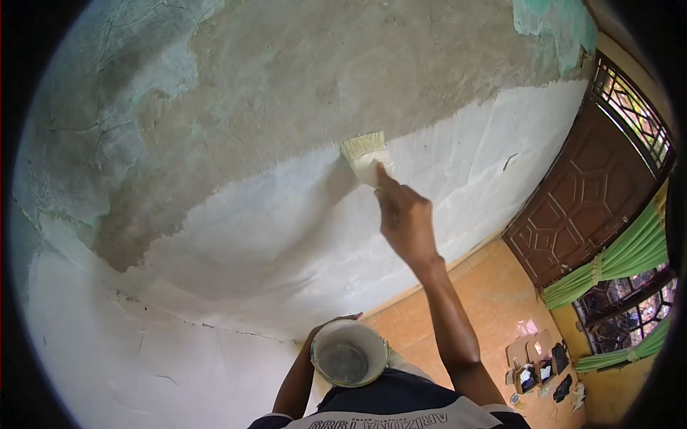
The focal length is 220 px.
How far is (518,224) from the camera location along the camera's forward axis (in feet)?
5.413

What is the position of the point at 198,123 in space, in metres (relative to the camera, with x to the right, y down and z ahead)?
(-0.180, -0.119, 0.202)

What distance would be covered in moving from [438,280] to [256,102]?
34.3 centimetres

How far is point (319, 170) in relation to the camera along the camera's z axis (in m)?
0.353

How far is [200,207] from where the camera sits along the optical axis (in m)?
0.287

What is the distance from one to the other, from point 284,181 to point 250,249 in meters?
0.172

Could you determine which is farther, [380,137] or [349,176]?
[349,176]

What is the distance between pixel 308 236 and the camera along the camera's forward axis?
47.7 cm

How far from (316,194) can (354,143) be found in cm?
11.8

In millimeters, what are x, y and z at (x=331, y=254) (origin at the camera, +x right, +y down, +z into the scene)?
(-43, 89, 595)

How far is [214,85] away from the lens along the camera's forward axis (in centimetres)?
17.7

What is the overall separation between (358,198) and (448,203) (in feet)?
1.255

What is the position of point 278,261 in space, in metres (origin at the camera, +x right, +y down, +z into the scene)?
(-0.162, 0.094, 0.495)

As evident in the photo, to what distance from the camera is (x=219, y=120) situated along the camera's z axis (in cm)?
21.3

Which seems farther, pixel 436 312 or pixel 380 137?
pixel 380 137

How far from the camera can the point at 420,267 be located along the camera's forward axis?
0.969ft

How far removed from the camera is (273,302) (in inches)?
26.63

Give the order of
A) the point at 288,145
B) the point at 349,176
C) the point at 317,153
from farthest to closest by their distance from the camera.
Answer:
the point at 349,176 > the point at 317,153 > the point at 288,145

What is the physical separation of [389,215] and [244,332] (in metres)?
0.825

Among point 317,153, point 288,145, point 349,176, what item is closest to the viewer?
point 288,145

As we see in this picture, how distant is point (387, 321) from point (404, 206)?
5.771ft

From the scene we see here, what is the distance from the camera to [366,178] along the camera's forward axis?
0.341 metres
